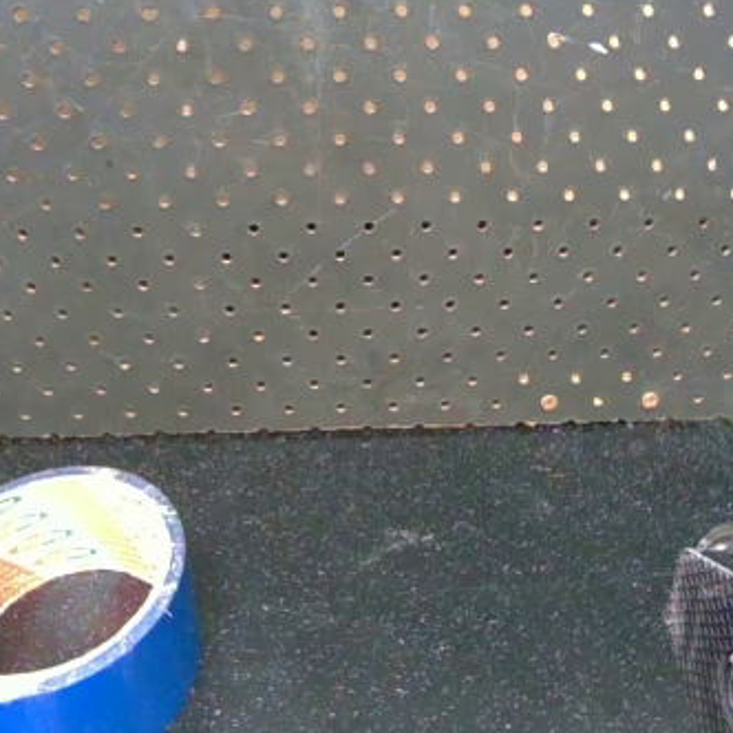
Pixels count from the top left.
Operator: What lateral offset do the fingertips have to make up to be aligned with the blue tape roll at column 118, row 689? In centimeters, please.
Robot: Close to 6.4 centimeters to the left.
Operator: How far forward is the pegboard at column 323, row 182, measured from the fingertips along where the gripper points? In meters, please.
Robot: Around 0.239 meters forward.
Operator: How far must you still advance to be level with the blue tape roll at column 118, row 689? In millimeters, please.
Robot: About 62 millimeters, forward only.
